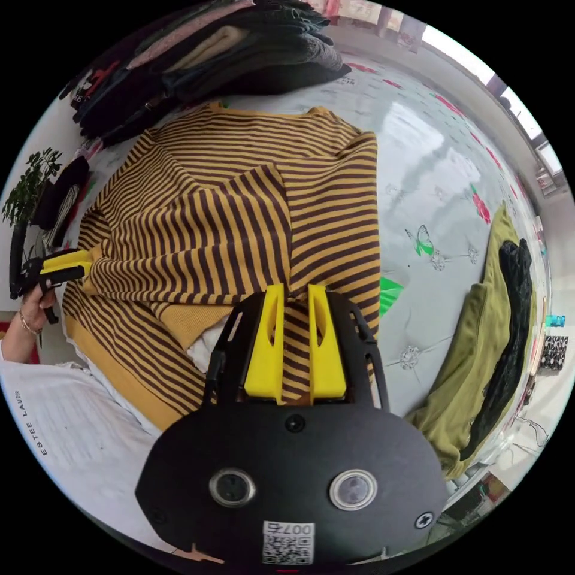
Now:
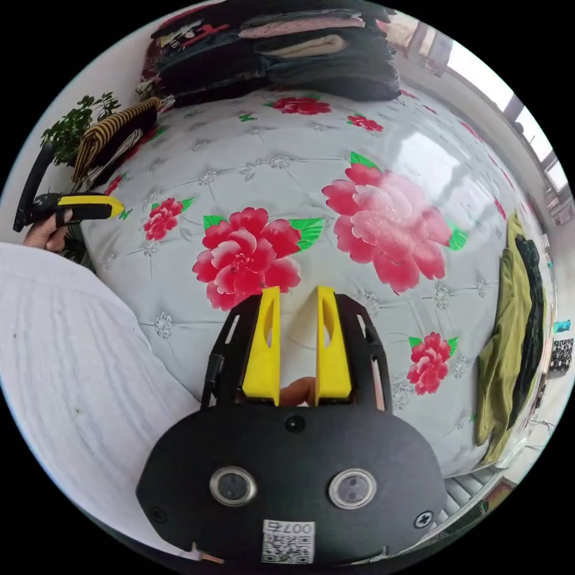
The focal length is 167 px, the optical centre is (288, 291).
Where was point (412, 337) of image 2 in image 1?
hidden
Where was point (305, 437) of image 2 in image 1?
on the gripper
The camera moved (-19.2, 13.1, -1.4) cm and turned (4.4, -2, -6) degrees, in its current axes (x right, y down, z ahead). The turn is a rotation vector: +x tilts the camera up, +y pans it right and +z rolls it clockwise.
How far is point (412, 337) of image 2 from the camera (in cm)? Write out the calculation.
In image 1: hidden, so can't triangulate
Estimated depth: about 17.5 cm
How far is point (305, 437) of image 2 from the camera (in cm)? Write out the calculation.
In image 1: it moves with the camera, so can't triangulate
Estimated depth: about 4.0 cm
